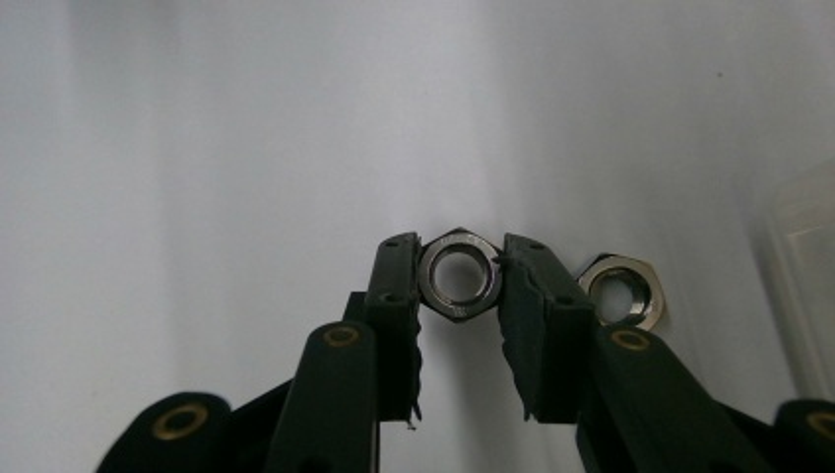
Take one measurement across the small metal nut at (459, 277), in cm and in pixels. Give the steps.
True size ≈ 1.9 cm
Edge pixels: (459, 229), (459, 320)
Size in pixels = 320 - 229 = 91 px
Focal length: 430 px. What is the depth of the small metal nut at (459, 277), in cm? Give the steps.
Distance from the camera = focal length × true size / size in pixels = 430 × 1.9 / 91 = 9.0 cm
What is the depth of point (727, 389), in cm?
11.0
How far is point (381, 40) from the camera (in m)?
0.14
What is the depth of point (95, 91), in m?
0.15
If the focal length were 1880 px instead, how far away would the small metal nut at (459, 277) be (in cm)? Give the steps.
Distance from the camera = focal length × true size / size in pixels = 1880 × 1.9 / 91 = 39.3 cm
